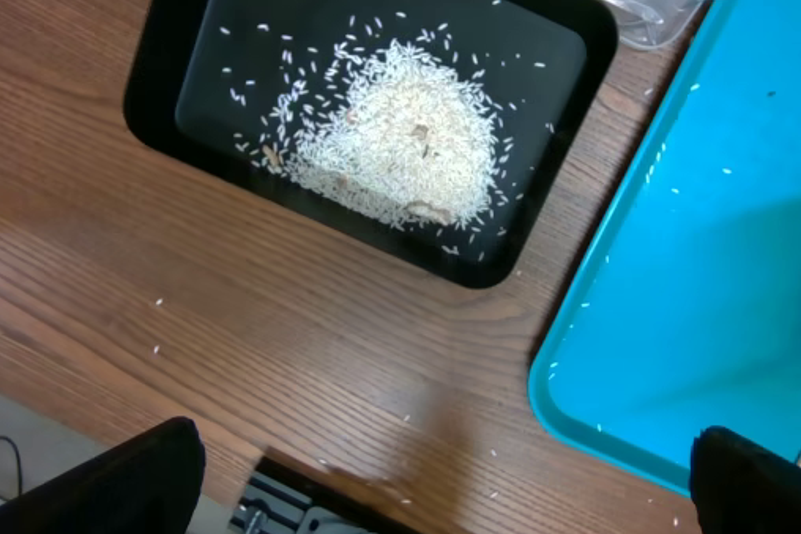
[request] Using the camera on my hand, how far up or down is the black tray @ (x=186, y=120) from where I point? Answer in a sentence.
[reply] Shift 0.7 cm up to line up.
[request] how far is the black tray @ (x=186, y=120) off the gripper centerline, left or right? Tell me briefly.
[reply] Maybe 18.4 cm left.
[request] Lateral offset direction of the teal tray @ (x=789, y=167) relative to the TCP: left or right? Tell me briefly.
[reply] Should be right.
[request] What is the forward (approach-axis) distance from the jaw tips to the black tray @ (x=186, y=120)? Tell me briefly.
[reply] 29.3 cm ahead.
[request] Quick check: fingertips to the teal tray @ (x=789, y=167), along the approach axis, how far? Answer in a sentence.
[reply] I'd say 25.6 cm.
